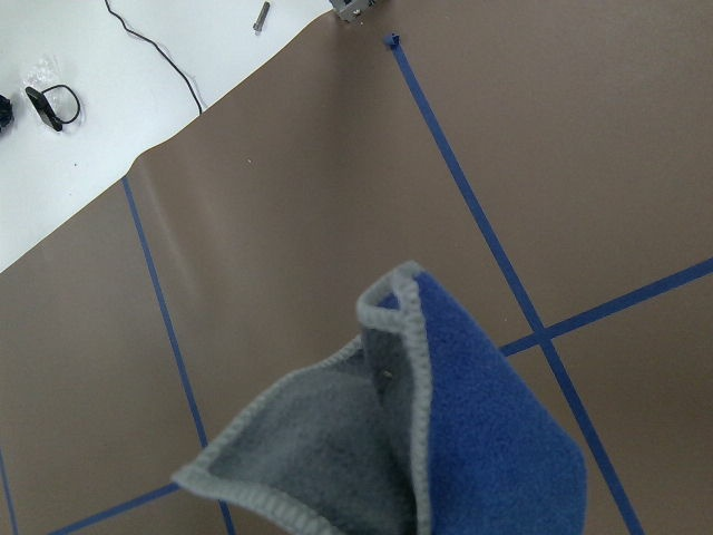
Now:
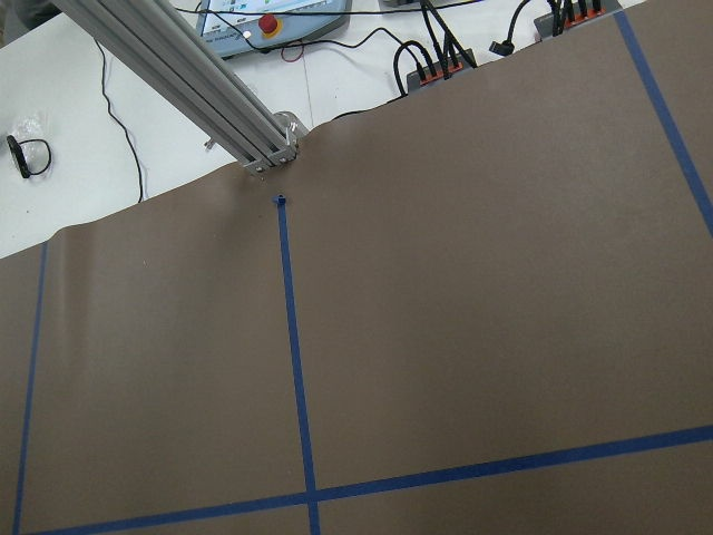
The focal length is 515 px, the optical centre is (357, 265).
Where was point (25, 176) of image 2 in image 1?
[57, 129]
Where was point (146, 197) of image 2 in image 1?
[205, 107]
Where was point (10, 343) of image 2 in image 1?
[128, 289]
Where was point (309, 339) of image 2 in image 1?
[482, 179]
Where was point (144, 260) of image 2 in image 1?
[248, 158]
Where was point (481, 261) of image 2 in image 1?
[679, 26]
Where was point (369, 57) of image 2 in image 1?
out of view
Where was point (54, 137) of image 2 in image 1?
[72, 78]
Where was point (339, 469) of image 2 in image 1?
[565, 300]
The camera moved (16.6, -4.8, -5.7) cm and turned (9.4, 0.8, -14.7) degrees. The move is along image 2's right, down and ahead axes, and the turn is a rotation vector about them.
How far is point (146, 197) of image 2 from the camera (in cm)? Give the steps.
In image 1: (205, 107)
Lens distortion: small
Corrected for the turn = (205, 107) rotated by (-9.4, -0.8, 14.7) degrees = (237, 162)
Shift in x = 237 − 146 = 91 px
Pixels from centre = 237 − 357 = -120 px
Depth = (focal length × move right − pixels from centre × move ahead) ÷ shift = (515 × 16.6 − (-120) × (-5.7)) ÷ 91 = (8549 − 684) ÷ 91 = 7865 ÷ 91 = 86.4 cm
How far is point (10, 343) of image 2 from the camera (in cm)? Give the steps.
In image 1: (128, 289)
Lens distortion: small
Corrected for the turn = (128, 289) rotated by (-9.4, -0.8, 14.7) degrees = (107, 313)
Shift in x = 107 − 10 = 97 px
Pixels from centre = 107 − 357 = -250 px
Depth = (focal length × move right − pixels from centre × move ahead) ÷ shift = (515 × 16.6 − (-250) × (-5.7)) ÷ 97 = (8549 − 1425) ÷ 97 = 7124 ÷ 97 = 73.4 cm
